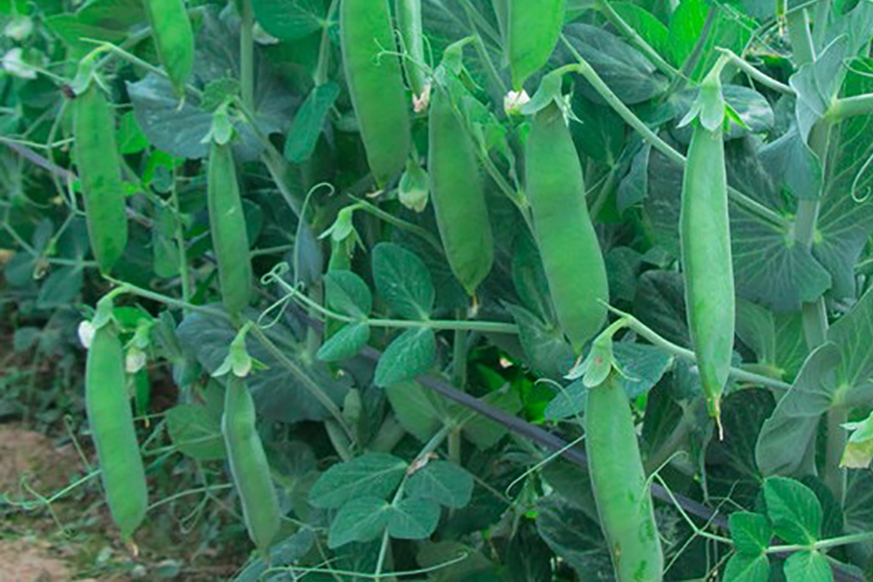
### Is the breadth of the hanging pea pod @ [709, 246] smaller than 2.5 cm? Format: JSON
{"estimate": true}

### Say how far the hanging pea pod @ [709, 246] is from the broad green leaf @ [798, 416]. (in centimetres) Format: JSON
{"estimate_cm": 10.3}

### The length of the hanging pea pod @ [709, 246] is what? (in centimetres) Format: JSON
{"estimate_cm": 9.4}

